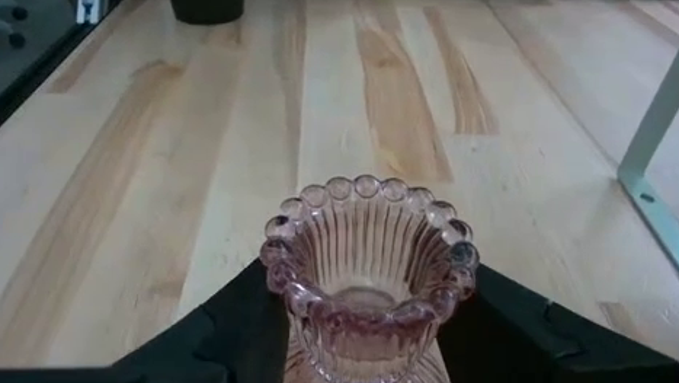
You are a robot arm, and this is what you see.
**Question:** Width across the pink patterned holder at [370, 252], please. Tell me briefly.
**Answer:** Something like 3.8 cm.

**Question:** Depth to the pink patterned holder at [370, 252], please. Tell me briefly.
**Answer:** I'd estimate 10.7 cm.

